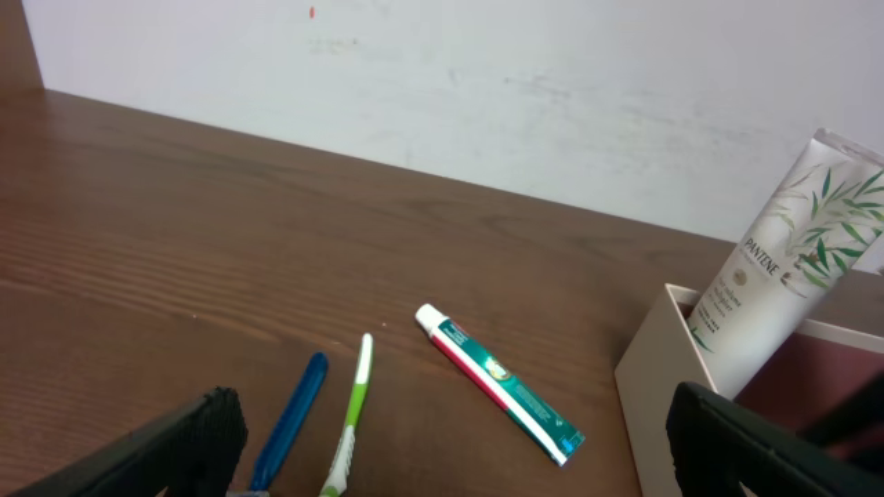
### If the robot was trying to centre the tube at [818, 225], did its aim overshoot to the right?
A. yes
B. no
B

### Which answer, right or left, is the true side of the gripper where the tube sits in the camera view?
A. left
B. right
B

